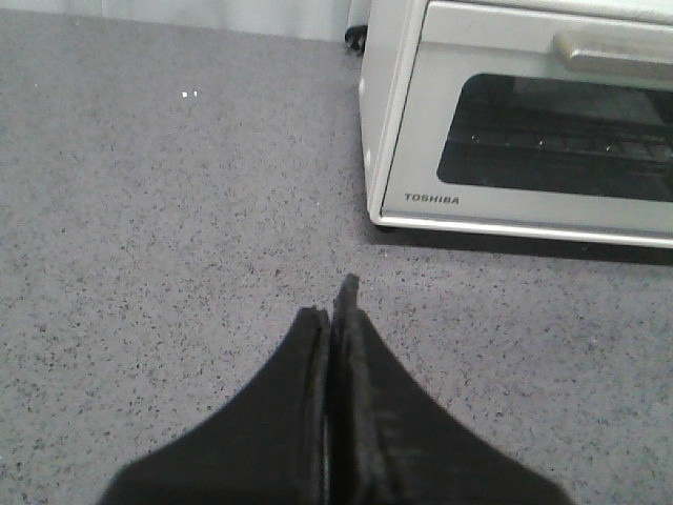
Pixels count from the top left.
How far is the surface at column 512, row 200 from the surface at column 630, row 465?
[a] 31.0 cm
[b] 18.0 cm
[b] 18.0 cm
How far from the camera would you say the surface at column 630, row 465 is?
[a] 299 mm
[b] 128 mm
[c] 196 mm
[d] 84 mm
[a] 299 mm
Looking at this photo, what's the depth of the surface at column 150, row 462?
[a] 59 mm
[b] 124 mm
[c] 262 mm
[a] 59 mm
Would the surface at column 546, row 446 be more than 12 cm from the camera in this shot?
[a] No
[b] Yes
[b] Yes
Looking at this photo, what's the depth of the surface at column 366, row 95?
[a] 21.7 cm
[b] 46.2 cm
[b] 46.2 cm
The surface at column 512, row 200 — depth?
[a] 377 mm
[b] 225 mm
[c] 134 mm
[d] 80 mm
[a] 377 mm
